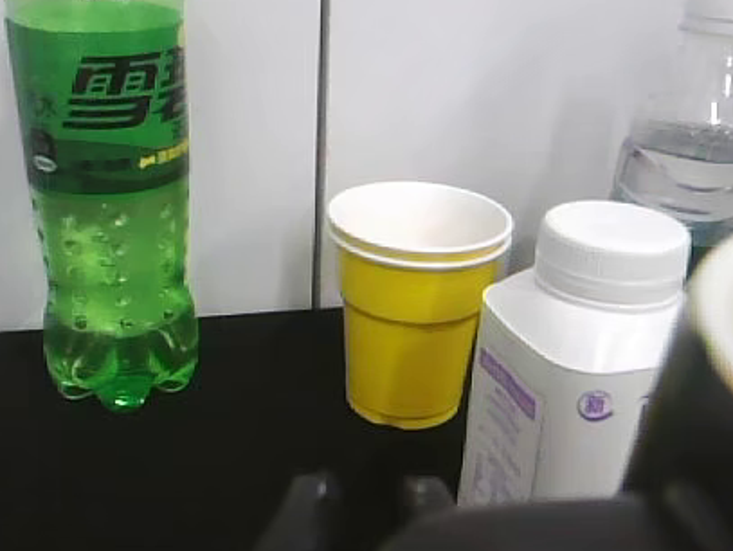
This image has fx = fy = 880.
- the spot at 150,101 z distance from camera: 304 millimeters.
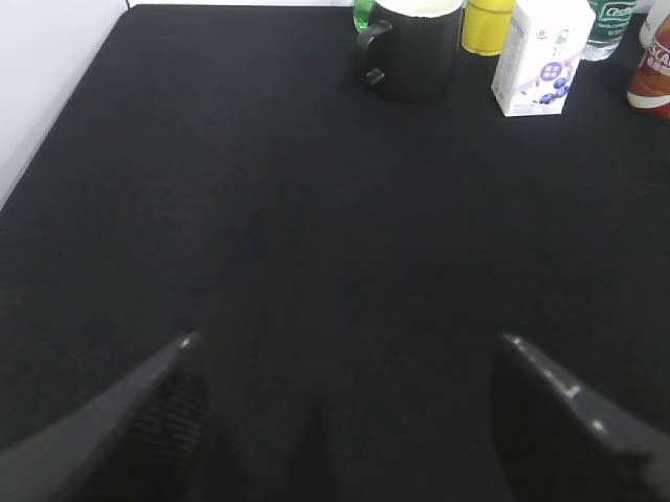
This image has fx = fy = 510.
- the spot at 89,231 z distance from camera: 377 millimeters.
